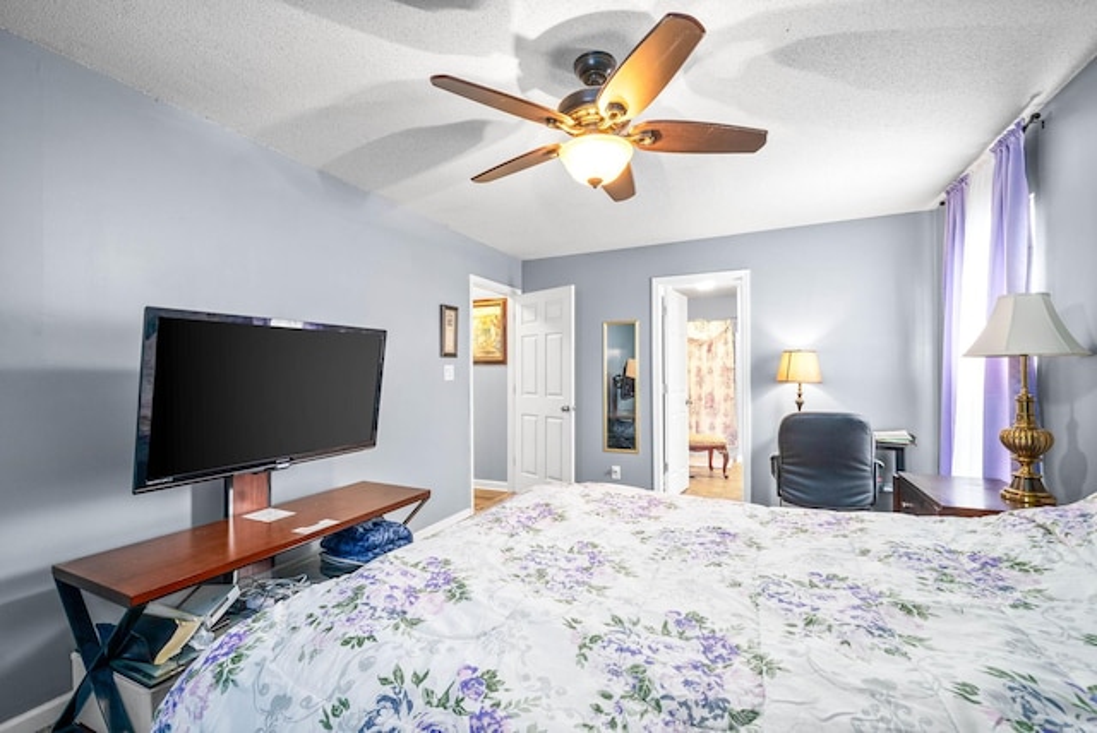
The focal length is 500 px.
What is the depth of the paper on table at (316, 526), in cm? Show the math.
Opposite edges: (296, 533), (336, 520)
Real size ≈ 19.1 cm
Apparent size = √((336 - 296)² + (533 - 520)²) = 42 px
Distance from the camera = focal length × real size / apparent size = 500 × 19.1 / 42 = 227.4 cm
